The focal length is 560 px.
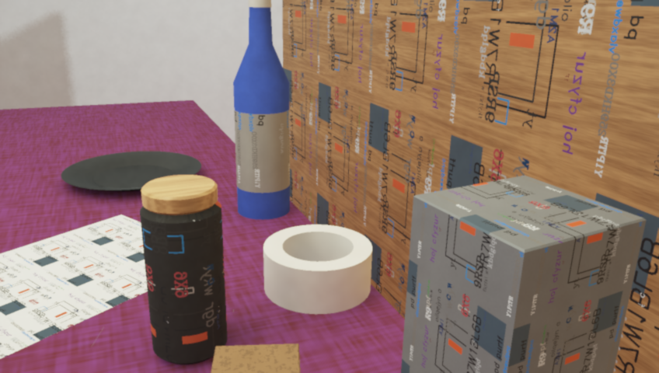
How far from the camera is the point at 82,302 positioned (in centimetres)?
57.3

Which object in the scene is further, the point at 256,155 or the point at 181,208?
the point at 256,155

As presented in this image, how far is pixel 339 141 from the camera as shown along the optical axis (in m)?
1.38

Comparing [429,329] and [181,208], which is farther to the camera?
[181,208]

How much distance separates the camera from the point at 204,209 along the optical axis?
0.45 meters

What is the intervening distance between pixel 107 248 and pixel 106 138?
578mm

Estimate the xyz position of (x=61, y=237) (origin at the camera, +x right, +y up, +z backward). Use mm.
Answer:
(-343, -65, -723)

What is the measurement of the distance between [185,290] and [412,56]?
2.325 ft

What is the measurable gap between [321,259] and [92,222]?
0.34 meters

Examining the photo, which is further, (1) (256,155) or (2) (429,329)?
(1) (256,155)

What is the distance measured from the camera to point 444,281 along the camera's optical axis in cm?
25.9

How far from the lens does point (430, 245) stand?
0.26 metres

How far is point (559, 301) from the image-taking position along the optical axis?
0.23 meters

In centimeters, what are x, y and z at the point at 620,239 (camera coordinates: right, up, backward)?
(12.5, -2.3, -24.2)

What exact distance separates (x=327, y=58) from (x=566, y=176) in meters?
0.81

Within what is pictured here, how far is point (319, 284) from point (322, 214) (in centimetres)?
100.2

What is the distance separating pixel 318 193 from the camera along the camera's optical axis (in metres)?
1.56

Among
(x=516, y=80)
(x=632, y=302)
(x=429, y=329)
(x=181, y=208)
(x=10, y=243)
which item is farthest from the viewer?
(x=516, y=80)

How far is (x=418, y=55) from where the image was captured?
3.300ft

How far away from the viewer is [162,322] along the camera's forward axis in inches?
18.29

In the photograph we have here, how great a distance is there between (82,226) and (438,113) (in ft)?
1.93

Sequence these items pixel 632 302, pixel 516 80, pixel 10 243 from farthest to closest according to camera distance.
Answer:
pixel 516 80 > pixel 10 243 > pixel 632 302

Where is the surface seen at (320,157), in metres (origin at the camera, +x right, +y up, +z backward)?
(-0.024, 0.078, -1.517)
